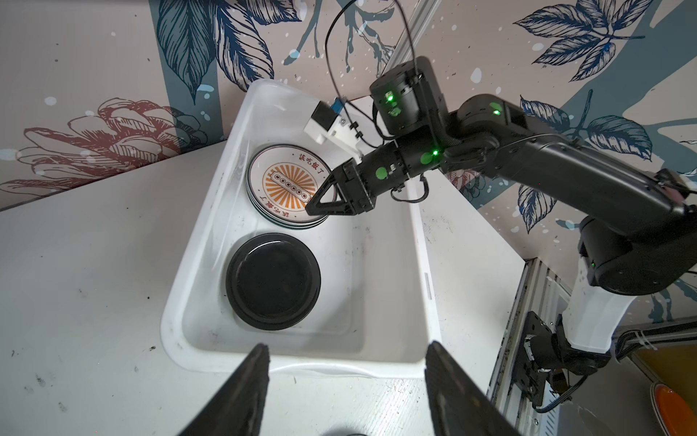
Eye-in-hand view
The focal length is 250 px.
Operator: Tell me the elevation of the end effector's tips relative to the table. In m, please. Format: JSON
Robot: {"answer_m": 0.327}
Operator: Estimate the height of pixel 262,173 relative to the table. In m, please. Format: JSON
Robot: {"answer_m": 0.029}
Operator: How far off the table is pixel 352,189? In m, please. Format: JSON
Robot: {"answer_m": 0.197}
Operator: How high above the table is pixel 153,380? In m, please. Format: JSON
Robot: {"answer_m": 0.000}
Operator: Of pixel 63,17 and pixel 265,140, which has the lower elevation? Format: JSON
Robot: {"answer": "pixel 265,140"}
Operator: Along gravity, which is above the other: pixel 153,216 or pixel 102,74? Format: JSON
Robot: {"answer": "pixel 102,74"}
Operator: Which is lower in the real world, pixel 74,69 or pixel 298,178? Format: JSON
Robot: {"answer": "pixel 298,178"}
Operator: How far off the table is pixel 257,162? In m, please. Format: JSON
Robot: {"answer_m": 0.036}
